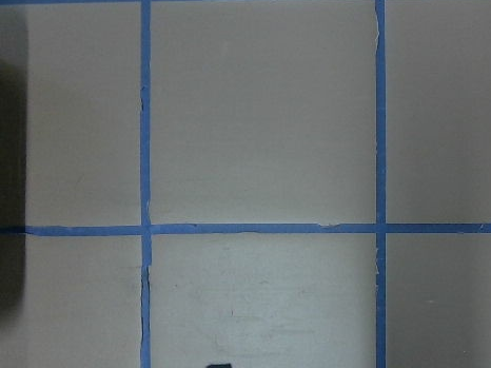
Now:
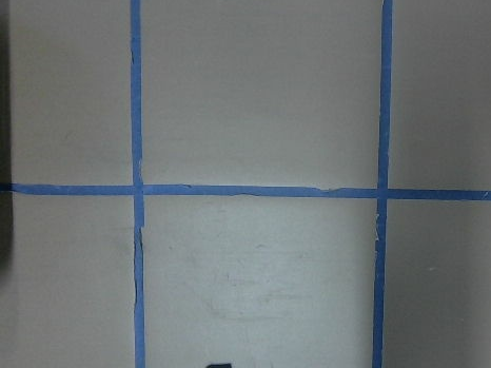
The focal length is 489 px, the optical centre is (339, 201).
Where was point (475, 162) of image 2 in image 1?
[470, 196]
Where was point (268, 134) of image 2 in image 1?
[270, 174]
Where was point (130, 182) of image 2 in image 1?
[138, 223]
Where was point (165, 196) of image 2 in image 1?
[172, 235]
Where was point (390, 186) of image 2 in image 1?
[388, 220]
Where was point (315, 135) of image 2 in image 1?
[315, 174]
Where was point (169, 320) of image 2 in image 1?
[174, 357]
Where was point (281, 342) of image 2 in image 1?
out of view
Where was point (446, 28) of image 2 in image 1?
[436, 71]
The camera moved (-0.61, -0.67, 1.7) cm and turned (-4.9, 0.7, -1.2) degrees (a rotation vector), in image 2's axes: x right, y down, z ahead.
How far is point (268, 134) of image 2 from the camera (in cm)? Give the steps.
Same point in image 1: (270, 174)
Lens distortion: small
With the camera's turn undone = (270, 174) rotated by (4.9, -0.7, 1.2) degrees = (264, 130)
Disparity in x = 264 − 268 = -4 px, too small to triangulate
Estimated depth ≈ 47.5 cm
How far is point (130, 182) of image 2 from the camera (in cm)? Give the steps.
Same point in image 1: (138, 223)
Lens distortion: small
With the camera's turn undone = (138, 223) rotated by (4.9, -0.7, 1.2) degrees = (131, 177)
Disparity in y = 177 − 182 = -5 px, too small to triangulate
Estimated depth ≈ 48.2 cm
